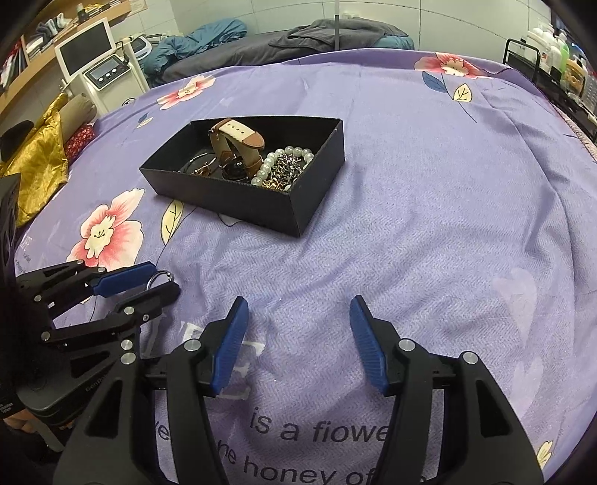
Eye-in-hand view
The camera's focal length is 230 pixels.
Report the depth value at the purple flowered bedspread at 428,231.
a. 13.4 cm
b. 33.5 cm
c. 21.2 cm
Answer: a.
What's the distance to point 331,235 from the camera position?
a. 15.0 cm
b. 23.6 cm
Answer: a.
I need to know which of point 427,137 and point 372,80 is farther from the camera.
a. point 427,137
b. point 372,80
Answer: b.
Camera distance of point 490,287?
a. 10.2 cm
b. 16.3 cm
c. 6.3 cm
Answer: a.
